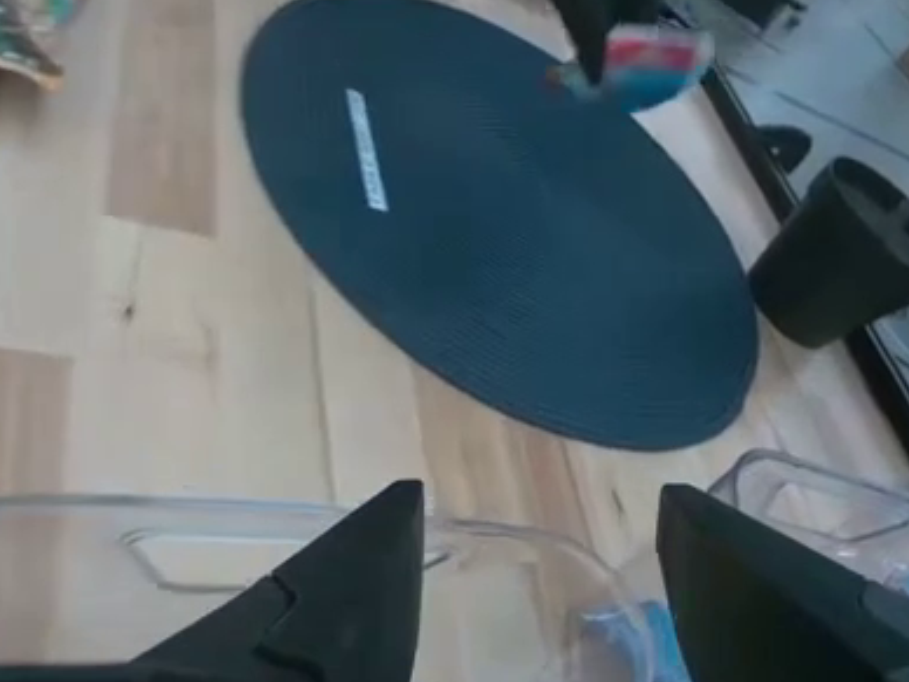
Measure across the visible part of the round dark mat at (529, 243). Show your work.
Real size ~ 35.9 cm
Opposite edges: (253, 36), (740, 401)
Size in pixels = sqrt((740 - 253)**2 + (401 - 36)**2) = 609 px
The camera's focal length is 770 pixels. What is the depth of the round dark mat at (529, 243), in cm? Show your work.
Depth = focal length * real size / size in pixels = 770 * 35.9 / 609 = 45.4 cm
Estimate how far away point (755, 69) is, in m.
3.870
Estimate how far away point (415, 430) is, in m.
0.332
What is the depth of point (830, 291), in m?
0.518
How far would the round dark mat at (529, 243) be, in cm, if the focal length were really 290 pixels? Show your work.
Depth = focal length * real size / size in pixels = 290 * 35.9 / 609 = 17.1 cm
